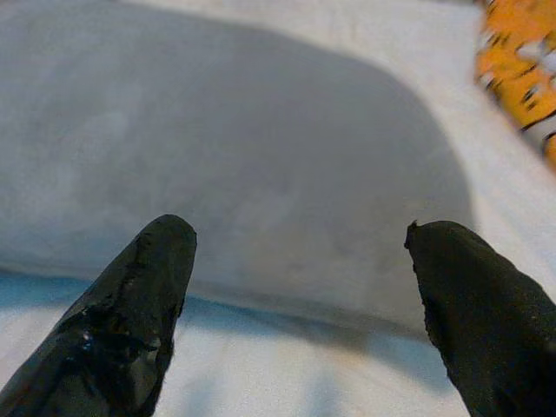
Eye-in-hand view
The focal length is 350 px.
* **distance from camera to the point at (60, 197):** 18 cm
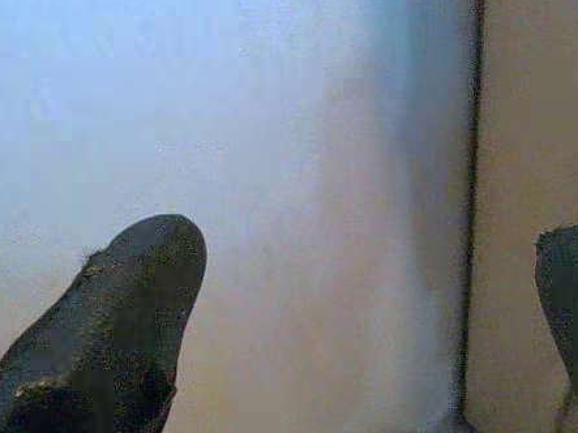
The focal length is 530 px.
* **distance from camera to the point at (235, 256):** 31 cm
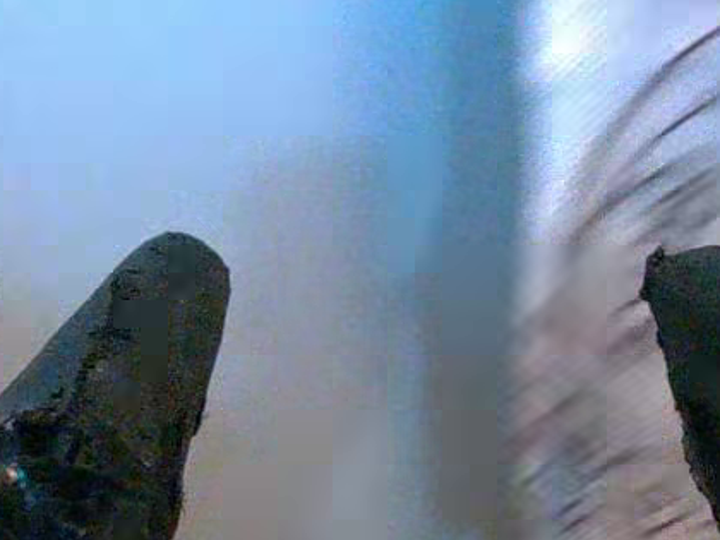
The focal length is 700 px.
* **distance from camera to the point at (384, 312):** 31 cm
